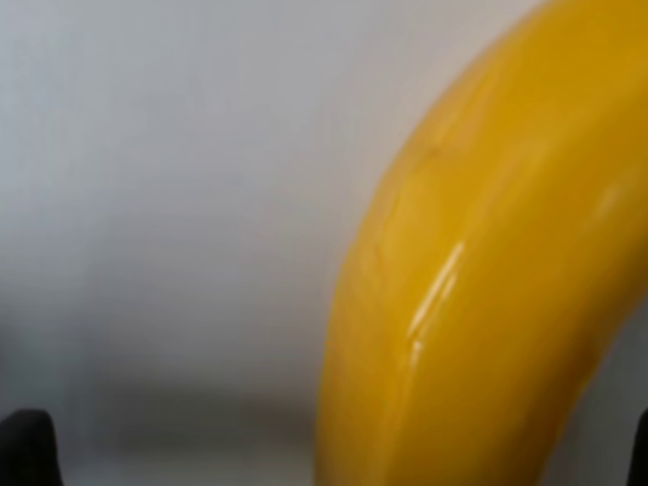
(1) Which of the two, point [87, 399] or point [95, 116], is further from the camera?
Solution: Point [87, 399].
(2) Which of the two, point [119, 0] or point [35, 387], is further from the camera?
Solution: Point [35, 387].
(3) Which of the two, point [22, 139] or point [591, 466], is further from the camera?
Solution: Point [591, 466].
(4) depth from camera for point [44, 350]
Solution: 13.6 cm.
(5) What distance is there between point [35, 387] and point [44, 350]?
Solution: 0.8 cm.
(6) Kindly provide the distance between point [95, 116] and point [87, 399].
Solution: 5.5 cm.
